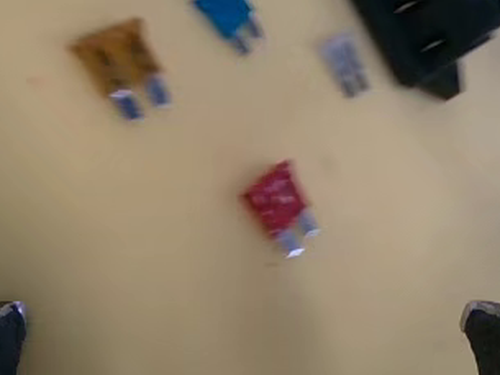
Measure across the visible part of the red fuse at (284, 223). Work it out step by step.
True size ≈ 2.0 cm
Endpoints: (264, 174), (297, 254)
Size in pixels = √((297 - 264)² + (254 - 174)²) = 87 px
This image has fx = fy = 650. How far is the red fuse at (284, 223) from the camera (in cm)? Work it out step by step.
Distance = focal length × true size / size in pixels = 650 × 2.0 / 87 = 14.9 cm
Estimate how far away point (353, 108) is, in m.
0.206
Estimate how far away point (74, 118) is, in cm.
12.1
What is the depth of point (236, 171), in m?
0.148
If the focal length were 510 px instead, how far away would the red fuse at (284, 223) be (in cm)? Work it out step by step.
Distance = focal length × true size / size in pixels = 510 × 2.0 / 87 = 11.7 cm
